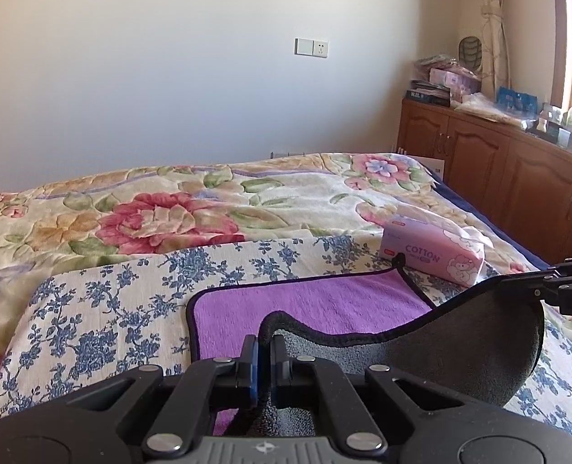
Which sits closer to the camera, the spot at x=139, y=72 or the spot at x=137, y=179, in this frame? spot at x=137, y=179
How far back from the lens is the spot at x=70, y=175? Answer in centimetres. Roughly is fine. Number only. 138
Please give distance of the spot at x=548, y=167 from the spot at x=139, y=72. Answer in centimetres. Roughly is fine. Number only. 175
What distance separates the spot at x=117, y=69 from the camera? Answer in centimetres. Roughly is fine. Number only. 126
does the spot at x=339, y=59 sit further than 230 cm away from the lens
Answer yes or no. no
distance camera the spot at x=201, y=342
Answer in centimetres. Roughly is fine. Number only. 31
